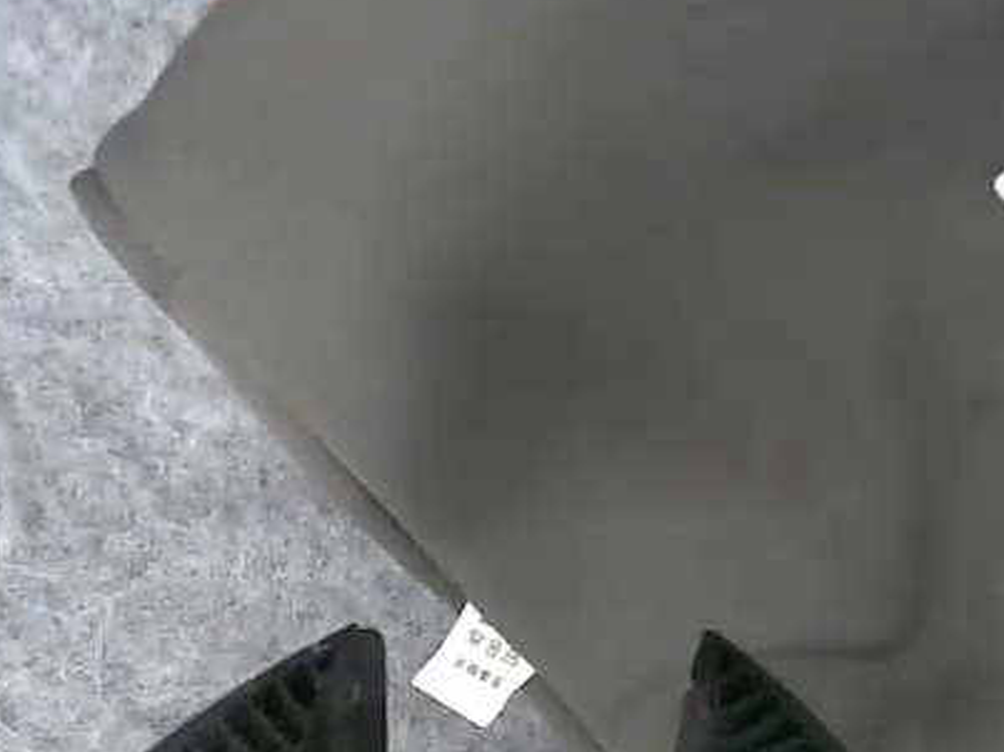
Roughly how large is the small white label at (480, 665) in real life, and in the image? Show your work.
Physical size ≈ 1.2 cm
Opposite edges: (449, 709), (501, 638)
Size in pixels = √((501 − 449)² + (709 − 638)²) = 88 px
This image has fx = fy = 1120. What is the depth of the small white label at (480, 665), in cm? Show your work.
Depth = focal length × physical size ÷ size in pixels = 1120 × 1.2 ÷ 88 = 15.3 cm
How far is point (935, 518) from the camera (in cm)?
15.5
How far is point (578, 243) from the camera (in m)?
0.14
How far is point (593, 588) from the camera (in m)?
0.16
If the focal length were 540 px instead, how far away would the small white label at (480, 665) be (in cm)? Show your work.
Depth = focal length × physical size ÷ size in pixels = 540 × 1.2 ÷ 88 = 7.4 cm
